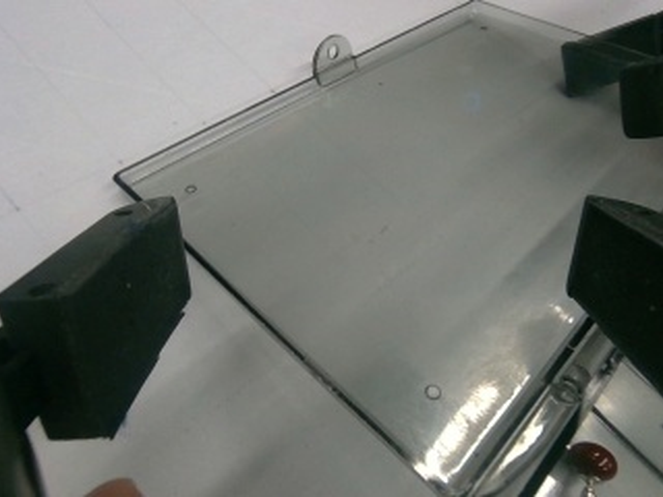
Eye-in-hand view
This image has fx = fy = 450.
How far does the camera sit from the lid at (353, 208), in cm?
Roughly 15.0 centimetres
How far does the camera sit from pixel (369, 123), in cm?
Roughly 17.1 centimetres
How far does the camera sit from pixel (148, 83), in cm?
Roughly 16.1 centimetres
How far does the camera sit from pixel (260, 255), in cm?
Roughly 13.5 centimetres
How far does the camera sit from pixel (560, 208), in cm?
Roughly 16.6 centimetres
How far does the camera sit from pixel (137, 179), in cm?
Roughly 14.1 centimetres
